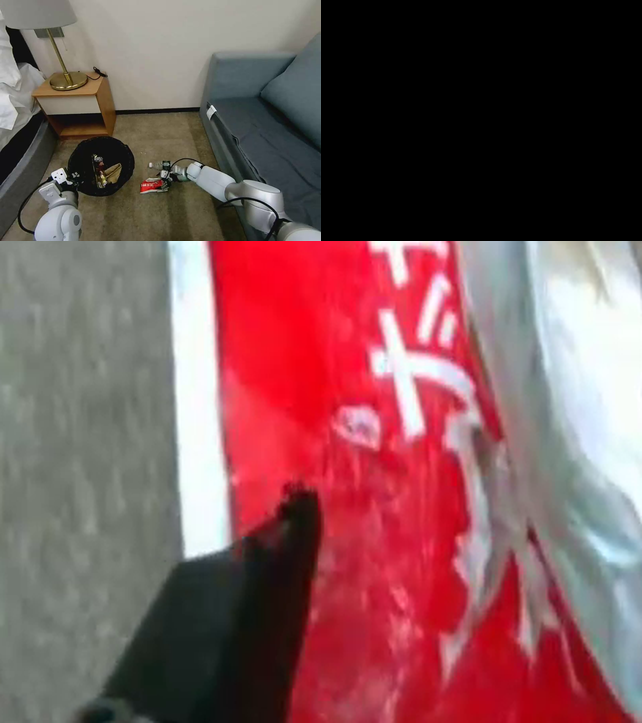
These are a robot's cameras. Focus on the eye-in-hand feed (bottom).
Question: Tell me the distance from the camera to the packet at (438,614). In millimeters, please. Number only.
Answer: 126

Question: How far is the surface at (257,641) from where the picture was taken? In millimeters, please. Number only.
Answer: 101

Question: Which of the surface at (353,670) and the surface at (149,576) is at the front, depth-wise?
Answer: surface at (353,670)

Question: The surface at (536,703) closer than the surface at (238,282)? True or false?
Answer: True

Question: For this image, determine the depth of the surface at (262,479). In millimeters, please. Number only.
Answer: 137

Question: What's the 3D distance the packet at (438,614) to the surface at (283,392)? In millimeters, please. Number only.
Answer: 41

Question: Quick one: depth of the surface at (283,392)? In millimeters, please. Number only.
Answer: 140

